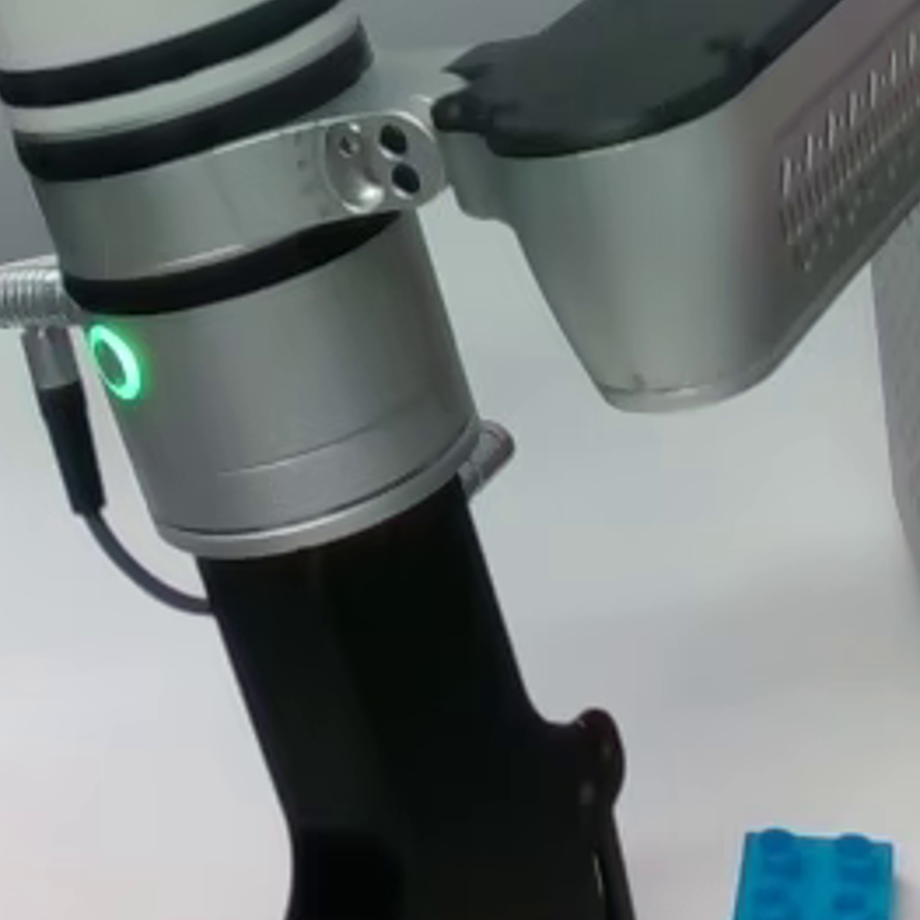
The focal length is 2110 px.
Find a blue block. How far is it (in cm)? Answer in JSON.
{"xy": [816, 900], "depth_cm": 44.7}
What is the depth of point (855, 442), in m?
0.610
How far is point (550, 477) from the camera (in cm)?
62.1
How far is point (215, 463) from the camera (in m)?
0.359
